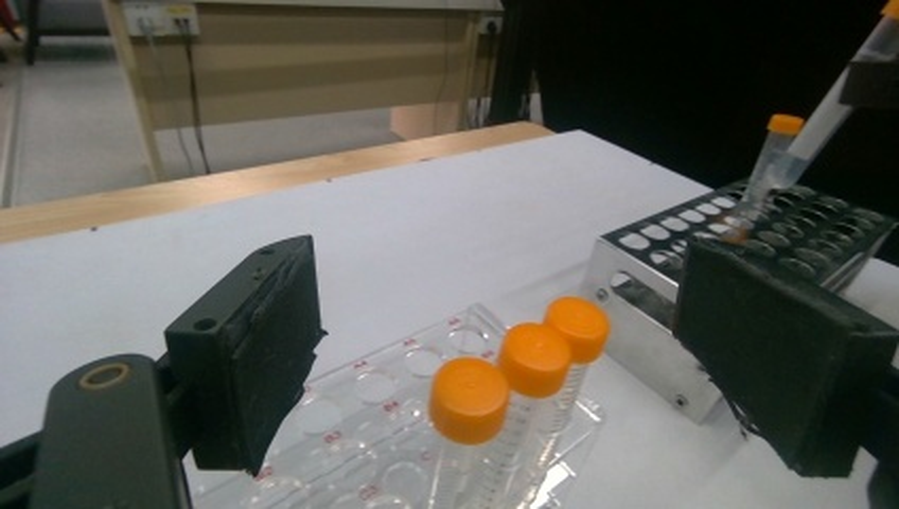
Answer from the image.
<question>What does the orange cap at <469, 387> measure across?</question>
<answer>1.9 cm</answer>
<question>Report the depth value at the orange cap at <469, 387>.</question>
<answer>11.9 cm</answer>
